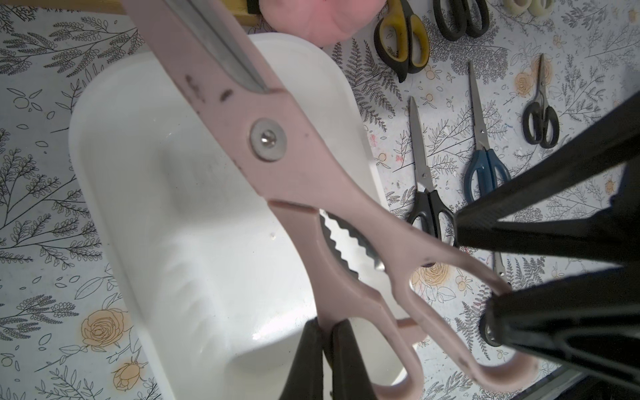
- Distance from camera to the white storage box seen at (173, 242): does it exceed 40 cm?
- Nope
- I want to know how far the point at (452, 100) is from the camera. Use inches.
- Looks like 10.4 in.
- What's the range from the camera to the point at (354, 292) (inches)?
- 3.1 in or so.
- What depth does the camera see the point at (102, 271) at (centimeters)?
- I'd estimate 17.1 cm.
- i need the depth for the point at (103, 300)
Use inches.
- Depth: 6.7 in.
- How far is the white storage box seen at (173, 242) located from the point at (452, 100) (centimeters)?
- The distance is about 31.6 cm.
